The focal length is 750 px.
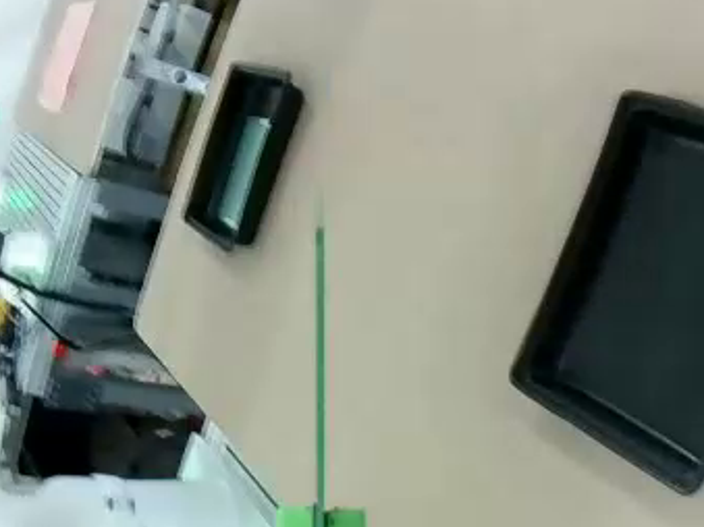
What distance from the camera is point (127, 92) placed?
5.586 ft

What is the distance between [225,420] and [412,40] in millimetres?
407

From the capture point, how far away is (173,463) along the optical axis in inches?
101.51

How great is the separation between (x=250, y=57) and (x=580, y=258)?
54.6cm

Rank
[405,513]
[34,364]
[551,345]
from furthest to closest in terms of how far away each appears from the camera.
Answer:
[34,364] > [405,513] > [551,345]

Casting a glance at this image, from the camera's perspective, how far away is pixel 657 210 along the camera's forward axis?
41.1cm

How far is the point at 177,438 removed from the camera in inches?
99.39

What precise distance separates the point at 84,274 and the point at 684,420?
5.676ft

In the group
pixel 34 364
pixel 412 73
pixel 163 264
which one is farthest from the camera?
pixel 34 364

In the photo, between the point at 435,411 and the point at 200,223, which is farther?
the point at 200,223

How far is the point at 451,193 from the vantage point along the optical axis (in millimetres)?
549

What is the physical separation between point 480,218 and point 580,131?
97 millimetres

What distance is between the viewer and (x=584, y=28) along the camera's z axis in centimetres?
48.1

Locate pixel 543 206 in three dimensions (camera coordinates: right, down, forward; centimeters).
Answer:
(12.6, -3.9, 48.1)

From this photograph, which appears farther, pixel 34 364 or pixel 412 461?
pixel 34 364

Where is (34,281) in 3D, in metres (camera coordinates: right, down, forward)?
(-0.818, 0.032, 1.799)

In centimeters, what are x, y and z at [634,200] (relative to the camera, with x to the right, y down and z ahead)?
(16.9, -4.1, 42.4)

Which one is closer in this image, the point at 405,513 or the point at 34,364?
the point at 405,513

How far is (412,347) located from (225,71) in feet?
1.640

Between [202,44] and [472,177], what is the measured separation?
6.117 feet

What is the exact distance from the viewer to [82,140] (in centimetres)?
180.3

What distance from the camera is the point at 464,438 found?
490 mm

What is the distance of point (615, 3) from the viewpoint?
46.3 centimetres
